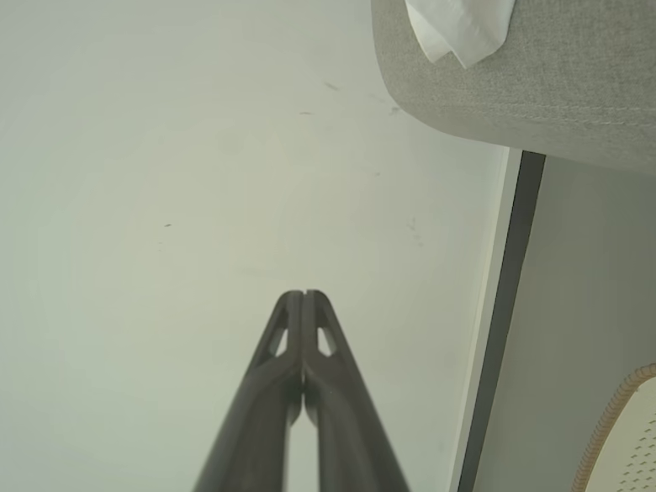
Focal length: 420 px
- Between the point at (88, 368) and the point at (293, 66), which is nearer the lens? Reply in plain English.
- The point at (293, 66) is nearer.
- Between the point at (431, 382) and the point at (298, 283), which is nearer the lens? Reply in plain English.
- The point at (298, 283) is nearer.
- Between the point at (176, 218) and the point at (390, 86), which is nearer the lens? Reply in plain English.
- The point at (390, 86) is nearer.
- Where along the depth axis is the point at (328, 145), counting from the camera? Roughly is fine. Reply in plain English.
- Approximately 601 millimeters.
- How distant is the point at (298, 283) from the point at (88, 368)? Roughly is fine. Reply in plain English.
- Around 387 millimeters, point to point.
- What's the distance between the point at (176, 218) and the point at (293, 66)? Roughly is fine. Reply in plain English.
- Around 266 millimeters, point to point.
